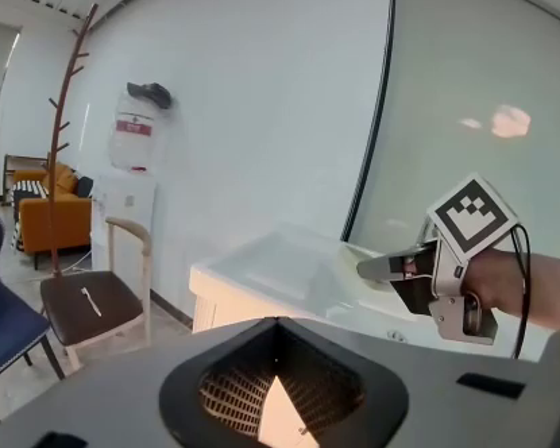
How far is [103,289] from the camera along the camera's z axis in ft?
2.18

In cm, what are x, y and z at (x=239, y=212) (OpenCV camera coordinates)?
(-18.5, -5.2, 91.7)

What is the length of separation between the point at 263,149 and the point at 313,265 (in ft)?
1.75

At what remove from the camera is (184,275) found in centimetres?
109.4

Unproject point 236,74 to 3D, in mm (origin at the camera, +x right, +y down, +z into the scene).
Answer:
(-210, -739, 851)

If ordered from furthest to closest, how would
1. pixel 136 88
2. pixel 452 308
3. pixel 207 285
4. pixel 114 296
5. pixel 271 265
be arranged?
pixel 136 88, pixel 114 296, pixel 271 265, pixel 207 285, pixel 452 308

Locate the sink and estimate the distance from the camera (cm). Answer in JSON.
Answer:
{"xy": [285, 261], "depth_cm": 56.2}

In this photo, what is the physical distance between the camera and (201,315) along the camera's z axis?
410 millimetres

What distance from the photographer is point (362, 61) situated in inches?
25.58

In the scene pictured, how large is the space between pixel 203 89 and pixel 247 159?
1.697ft

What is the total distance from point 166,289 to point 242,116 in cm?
111.6

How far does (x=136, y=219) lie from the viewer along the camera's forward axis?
1.04 metres

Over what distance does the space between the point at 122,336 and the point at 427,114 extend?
1.91 metres

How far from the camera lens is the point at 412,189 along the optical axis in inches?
31.04

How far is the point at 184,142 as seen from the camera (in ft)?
3.28

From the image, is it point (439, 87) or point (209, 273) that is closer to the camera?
point (209, 273)

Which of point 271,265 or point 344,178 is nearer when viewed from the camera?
point 271,265

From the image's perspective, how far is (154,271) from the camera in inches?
47.23
